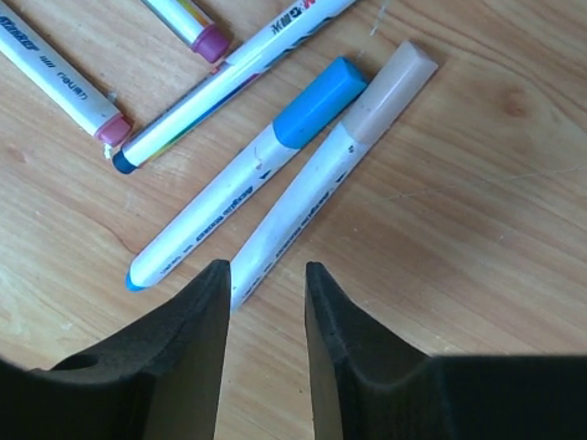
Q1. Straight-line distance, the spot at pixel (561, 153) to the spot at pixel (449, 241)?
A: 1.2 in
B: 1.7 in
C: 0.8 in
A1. B: 1.7 in

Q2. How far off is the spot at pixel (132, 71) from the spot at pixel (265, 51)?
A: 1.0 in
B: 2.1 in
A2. B: 2.1 in

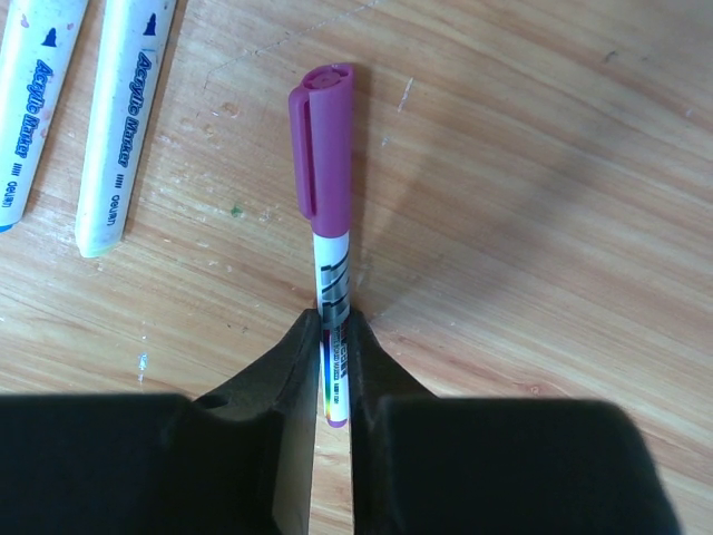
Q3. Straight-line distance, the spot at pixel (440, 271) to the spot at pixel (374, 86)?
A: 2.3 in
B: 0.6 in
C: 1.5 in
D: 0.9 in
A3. A: 2.3 in

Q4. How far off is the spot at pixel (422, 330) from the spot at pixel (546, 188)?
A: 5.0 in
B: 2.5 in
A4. B: 2.5 in

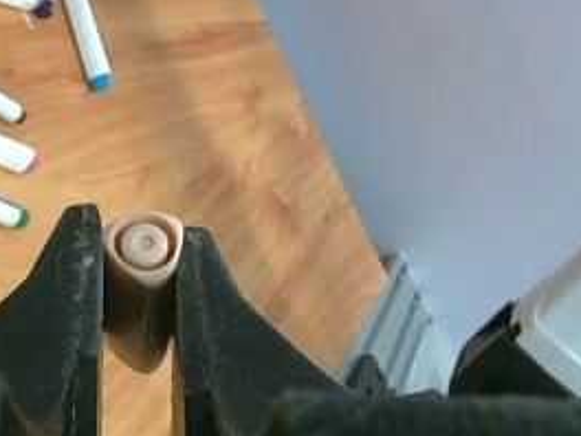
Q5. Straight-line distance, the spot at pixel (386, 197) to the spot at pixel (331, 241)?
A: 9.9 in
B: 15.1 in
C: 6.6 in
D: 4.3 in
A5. C: 6.6 in

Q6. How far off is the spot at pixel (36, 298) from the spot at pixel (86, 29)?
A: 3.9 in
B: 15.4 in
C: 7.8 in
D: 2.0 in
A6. B: 15.4 in

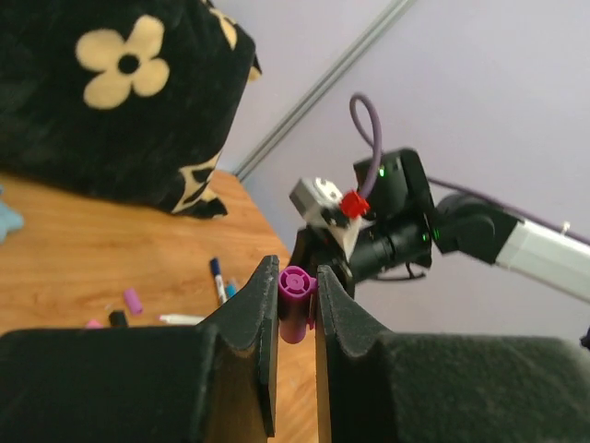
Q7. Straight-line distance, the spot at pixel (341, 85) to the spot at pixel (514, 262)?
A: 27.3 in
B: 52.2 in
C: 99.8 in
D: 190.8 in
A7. A: 27.3 in

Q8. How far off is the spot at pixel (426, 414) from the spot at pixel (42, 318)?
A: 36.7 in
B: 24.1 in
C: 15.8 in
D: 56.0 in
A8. C: 15.8 in

